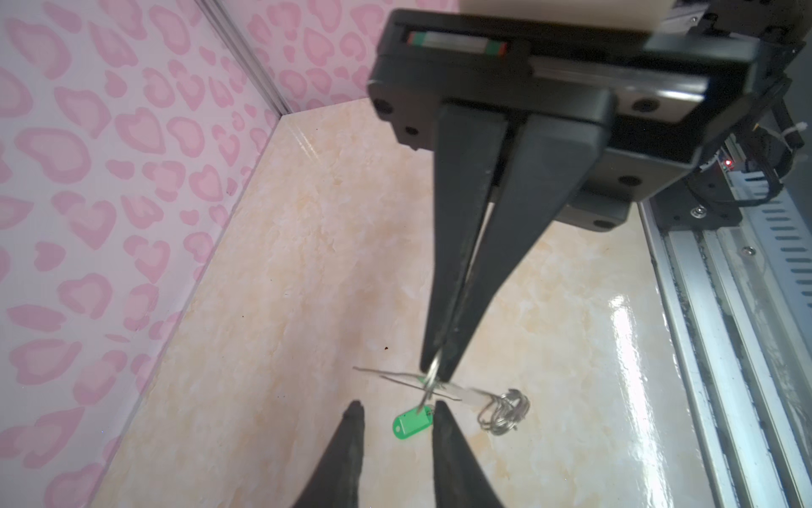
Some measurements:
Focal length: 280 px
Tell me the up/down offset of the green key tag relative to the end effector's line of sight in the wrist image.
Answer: Nudge it 213 mm down.
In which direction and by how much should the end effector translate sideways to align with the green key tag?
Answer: It's 20 mm right.
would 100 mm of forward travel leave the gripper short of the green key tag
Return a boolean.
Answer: true
